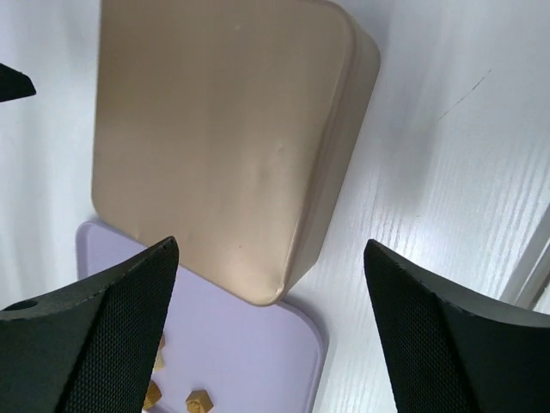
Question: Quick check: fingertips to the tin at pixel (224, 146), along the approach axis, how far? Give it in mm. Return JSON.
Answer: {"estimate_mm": 76}

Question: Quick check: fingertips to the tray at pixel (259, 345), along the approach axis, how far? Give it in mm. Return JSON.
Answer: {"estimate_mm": 18}

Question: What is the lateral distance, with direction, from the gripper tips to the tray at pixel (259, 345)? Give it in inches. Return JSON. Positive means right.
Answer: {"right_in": -0.5}

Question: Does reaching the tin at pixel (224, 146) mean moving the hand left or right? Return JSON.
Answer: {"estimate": "left"}

